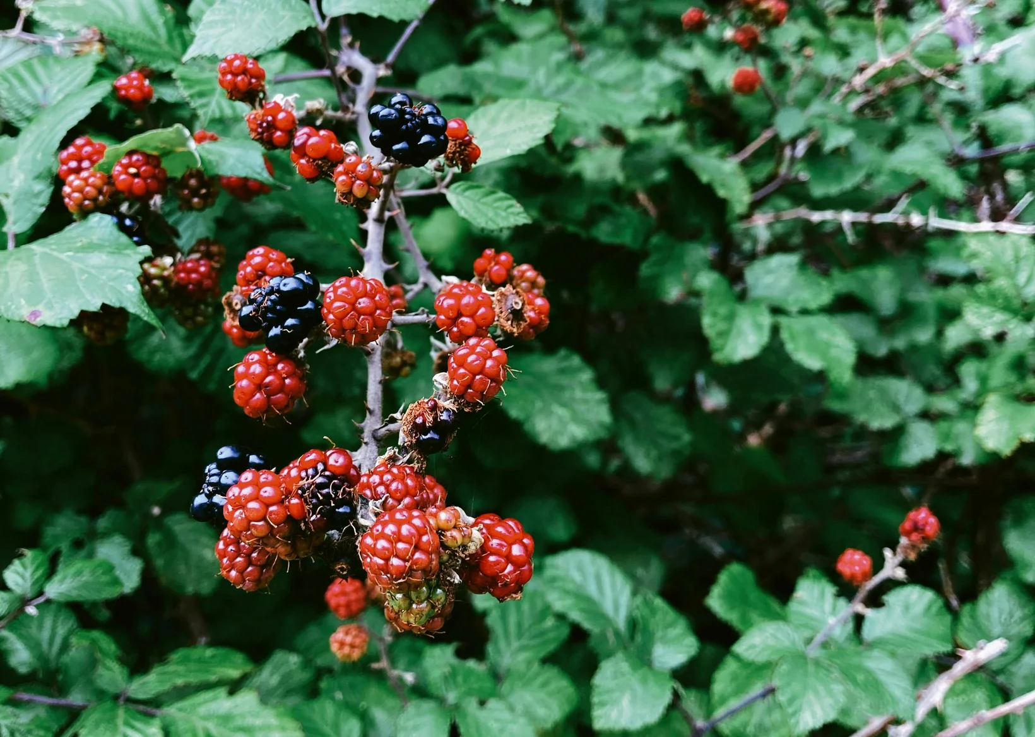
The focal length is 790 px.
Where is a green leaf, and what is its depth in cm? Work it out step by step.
Position in the image: (190, 671)
Edges: (129, 686), (245, 656)
Size in the image = √((245 − 129)² + (686 − 656)²) = 120 px
Actual size ≈ 3.5 cm
Distance = focal length × actual size / size in the image = 790 × 3.5 / 120 = 23.0 cm
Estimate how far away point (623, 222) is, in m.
0.30
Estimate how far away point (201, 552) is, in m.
0.28
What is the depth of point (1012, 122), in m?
0.31
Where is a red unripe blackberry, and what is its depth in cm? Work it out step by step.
Position in the image: (500, 558)
Edges: (495, 596), (507, 518)
Size in the image = √((507 − 495)² + (596 − 518)²) = 79 px
Actual size ≈ 1.6 cm
Distance = focal length × actual size / size in the image = 790 × 1.6 / 79 = 16.0 cm
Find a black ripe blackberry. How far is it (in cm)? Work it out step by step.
Position in the image: (284, 311)
Edges: (250, 331), (319, 283)
Size in the image = √((319 − 250)² + (331 − 283)²) = 84 px
Actual size ≈ 1.8 cm
Distance = focal length × actual size / size in the image = 790 × 1.8 / 84 = 16.9 cm
